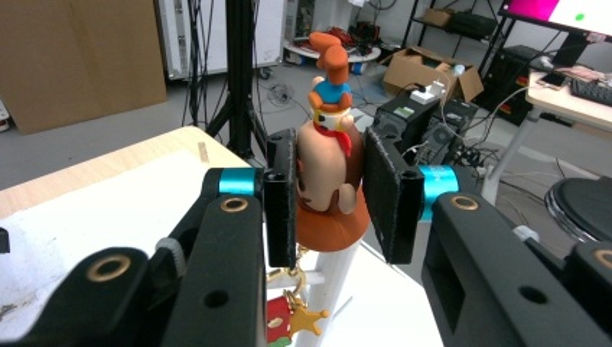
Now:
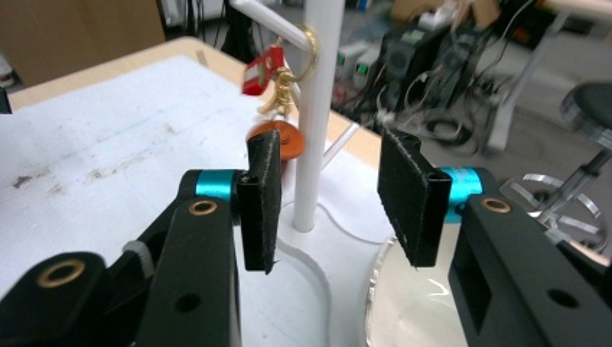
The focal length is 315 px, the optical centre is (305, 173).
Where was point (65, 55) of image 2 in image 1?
[66, 103]
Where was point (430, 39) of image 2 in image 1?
[421, 114]
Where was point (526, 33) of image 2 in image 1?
[508, 107]
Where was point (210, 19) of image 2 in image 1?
[213, 73]
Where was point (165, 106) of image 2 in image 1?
[164, 214]
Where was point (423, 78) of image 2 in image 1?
[414, 149]
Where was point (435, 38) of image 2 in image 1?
[425, 112]
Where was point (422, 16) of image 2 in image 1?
[413, 91]
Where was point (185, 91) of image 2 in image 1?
[185, 196]
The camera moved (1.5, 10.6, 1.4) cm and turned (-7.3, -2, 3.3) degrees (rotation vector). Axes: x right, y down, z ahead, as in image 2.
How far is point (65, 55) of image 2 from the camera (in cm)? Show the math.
Match in image 1: (66, 103)
Lens distortion: small
Without the rotation = (66, 103) rotated by (7.3, 2, -3.3) degrees = (70, 76)
Shift in y = 76 − 55 = 21 px
Pixels from centre = 76 − 173 = -97 px
Depth = (focal length × move down − pixels from centre × move ahead) ÷ shift = (315 × 10.6 − (-97) × 1.4) ÷ 21 = (3339 − (-135.8)) ÷ 21 = 3474.8 ÷ 21 = 165.5 cm
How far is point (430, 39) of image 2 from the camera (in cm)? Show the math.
Match in image 1: (421, 114)
Lens distortion: small
Without the rotation = (421, 114) rotated by (7.3, 2, -3.3) degrees = (433, 63)
Shift in y = 63 − 39 = 24 px
Pixels from centre = 63 − 173 = -110 px
Depth = (focal length × move down − pixels from centre × move ahead) ÷ shift = (315 × 10.6 − (-110) × 1.4) ÷ 24 = (3339 − (-154)) ÷ 24 = 3493 ÷ 24 = 145.5 cm
